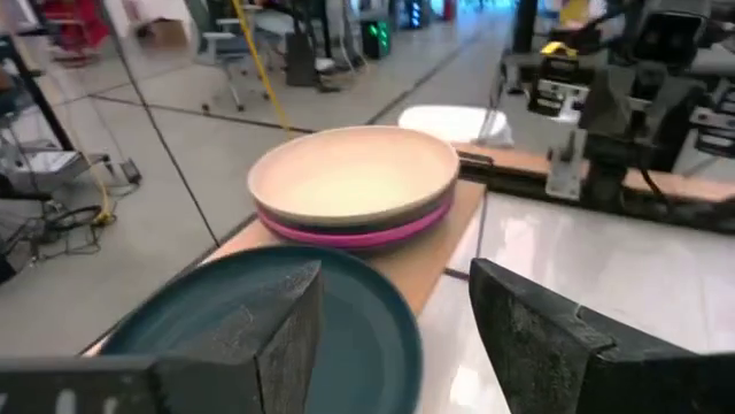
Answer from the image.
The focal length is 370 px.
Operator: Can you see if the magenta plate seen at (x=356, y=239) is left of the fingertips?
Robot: Yes.
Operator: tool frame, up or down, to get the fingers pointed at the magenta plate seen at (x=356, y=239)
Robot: Down.
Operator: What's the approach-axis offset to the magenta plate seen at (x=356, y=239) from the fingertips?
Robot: 18.1cm.
